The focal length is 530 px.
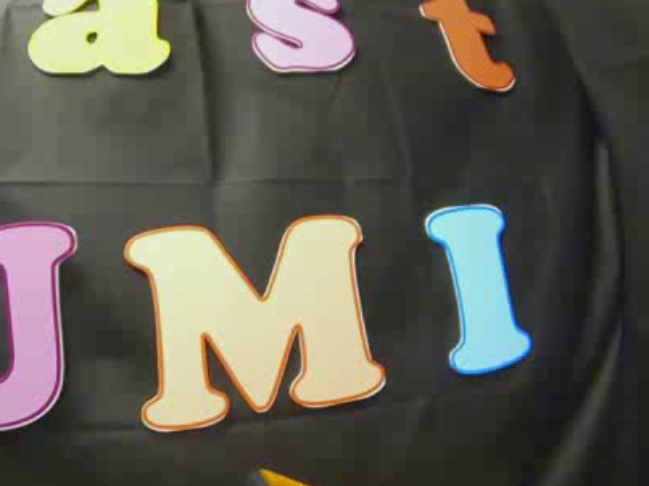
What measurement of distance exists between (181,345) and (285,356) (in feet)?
0.466

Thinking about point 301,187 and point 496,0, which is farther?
point 496,0

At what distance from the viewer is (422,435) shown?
0.748m

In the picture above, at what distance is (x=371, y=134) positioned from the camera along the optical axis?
0.782 meters

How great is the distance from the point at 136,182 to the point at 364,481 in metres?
0.594

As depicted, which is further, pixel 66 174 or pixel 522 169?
pixel 522 169

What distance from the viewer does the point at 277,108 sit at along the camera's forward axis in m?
0.724

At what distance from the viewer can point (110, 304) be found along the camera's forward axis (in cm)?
59.5

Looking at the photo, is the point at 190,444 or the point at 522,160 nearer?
the point at 190,444

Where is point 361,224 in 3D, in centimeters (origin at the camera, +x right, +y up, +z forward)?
(5.5, 3.0, 74.6)

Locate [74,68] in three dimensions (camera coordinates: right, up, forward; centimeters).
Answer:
(-32.5, 28.4, 61.6)

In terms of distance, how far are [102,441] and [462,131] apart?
0.777m

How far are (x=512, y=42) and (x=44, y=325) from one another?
3.423 ft

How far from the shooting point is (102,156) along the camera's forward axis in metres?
0.614

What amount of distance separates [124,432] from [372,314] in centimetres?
38.3

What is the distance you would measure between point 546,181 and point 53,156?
2.743 feet

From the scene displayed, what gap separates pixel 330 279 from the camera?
707mm

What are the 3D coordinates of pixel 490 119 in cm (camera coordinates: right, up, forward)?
(31.6, 24.2, 88.4)

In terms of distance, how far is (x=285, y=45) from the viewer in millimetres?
757

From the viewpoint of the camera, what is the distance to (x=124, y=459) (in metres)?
0.579

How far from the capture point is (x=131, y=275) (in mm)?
609
